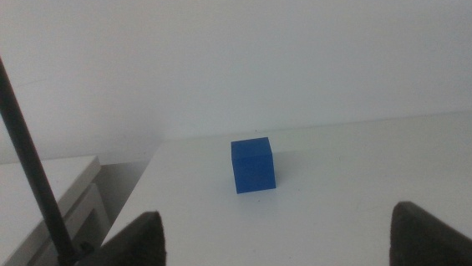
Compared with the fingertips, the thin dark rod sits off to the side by 26.4 centimetres to the left.
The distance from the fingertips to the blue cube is 36.3 centimetres.
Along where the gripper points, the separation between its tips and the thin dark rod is 27.1 centimetres.
